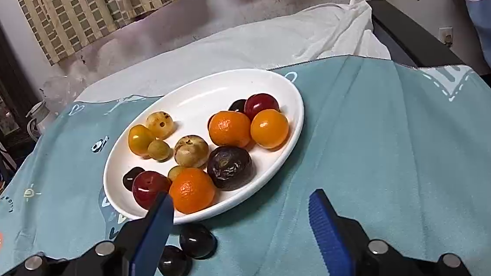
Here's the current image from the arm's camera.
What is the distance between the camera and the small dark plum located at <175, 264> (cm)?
19.6 cm
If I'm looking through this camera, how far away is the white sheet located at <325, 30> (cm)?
43.5 cm
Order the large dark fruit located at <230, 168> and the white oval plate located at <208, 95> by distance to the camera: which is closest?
the large dark fruit
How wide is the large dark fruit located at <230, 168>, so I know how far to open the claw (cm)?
4.5 cm
